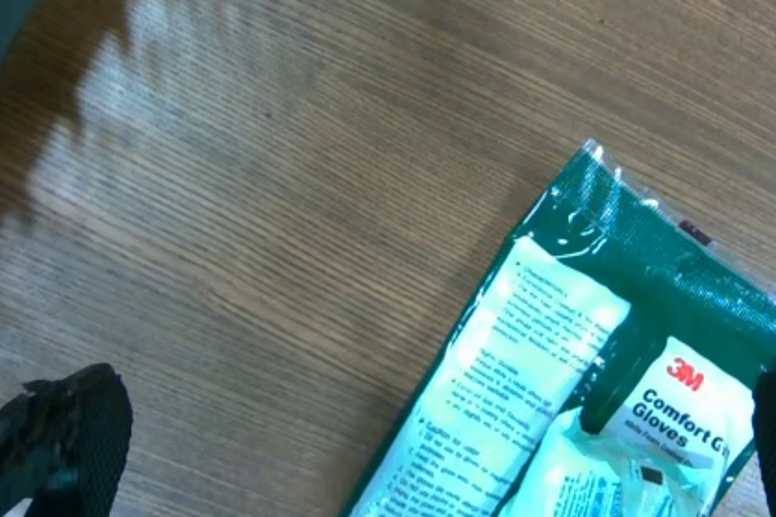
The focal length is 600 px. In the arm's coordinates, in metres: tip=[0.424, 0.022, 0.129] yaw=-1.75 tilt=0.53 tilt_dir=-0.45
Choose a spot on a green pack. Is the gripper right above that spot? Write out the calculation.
Green pack: at (615, 328)
Spot straight below the gripper: (385, 292)
Offset right in the image ≈ 0.089 m
Offset up in the image ≈ -0.013 m
Image right, in the arm's axes = (cos(yaw), sin(yaw)) = (cos(-1.75), sin(-1.75)) = (-0.178, -0.984)
Image up, in the arm's axes = (-sin(yaw), cos(yaw)) = (0.984, -0.178)
Move = offset right * image right + offset up * image up = 0.089 * (-0.178, -0.984) + (-0.013) * (0.984, -0.178) = (-0.029, -0.085) m
Goal = tip + move = (0.424, 0.022) + (-0.029, -0.085) = (0.395, -0.063) m
Distance to move = sqrt((-0.029)^2 + (-0.085)^2) = 0.090 m
Lined up (within 0.02 m)? 0.090 >= 0.02, so no
